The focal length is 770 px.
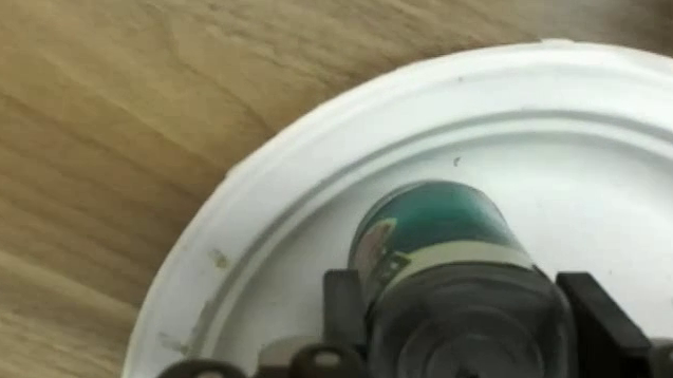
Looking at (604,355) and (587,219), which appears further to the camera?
(587,219)

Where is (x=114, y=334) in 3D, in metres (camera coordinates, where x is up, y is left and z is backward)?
(-0.041, 0.062, -0.214)

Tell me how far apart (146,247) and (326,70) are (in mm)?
68

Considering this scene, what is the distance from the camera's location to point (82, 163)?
20.2 centimetres

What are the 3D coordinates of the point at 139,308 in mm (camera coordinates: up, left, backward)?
(-33, 55, -213)

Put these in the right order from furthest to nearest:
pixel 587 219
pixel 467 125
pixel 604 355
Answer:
pixel 587 219 → pixel 467 125 → pixel 604 355

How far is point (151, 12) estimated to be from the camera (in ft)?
0.64

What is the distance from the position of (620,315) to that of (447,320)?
0.104 feet

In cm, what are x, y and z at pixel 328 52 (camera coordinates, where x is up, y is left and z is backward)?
(3.5, 0.2, -19.9)

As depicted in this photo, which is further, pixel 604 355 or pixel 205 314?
pixel 205 314

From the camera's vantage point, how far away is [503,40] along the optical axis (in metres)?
0.20

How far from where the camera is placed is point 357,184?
0.20 metres

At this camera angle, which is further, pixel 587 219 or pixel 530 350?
pixel 587 219

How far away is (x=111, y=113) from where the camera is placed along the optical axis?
0.20 m

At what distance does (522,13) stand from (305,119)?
6.4cm

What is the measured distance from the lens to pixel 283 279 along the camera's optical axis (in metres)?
0.21

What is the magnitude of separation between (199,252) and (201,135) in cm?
3.2

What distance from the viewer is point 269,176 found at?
187 millimetres

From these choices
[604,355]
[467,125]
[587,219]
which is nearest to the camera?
[604,355]

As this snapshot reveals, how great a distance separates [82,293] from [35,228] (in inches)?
0.85

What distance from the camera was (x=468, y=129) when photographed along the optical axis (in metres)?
0.19

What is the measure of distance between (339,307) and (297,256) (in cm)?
6.1

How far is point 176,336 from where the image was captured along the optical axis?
0.20 meters
